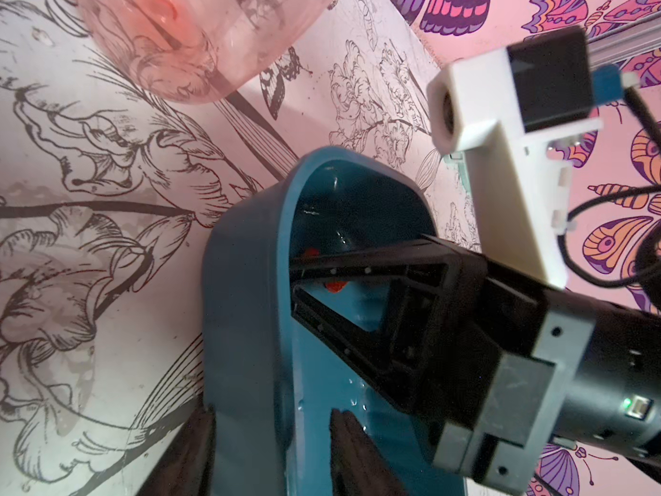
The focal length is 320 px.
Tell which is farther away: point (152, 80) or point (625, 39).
point (625, 39)
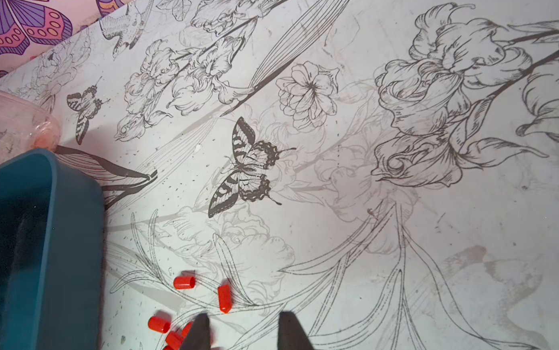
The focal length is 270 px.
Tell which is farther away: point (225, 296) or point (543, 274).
point (225, 296)
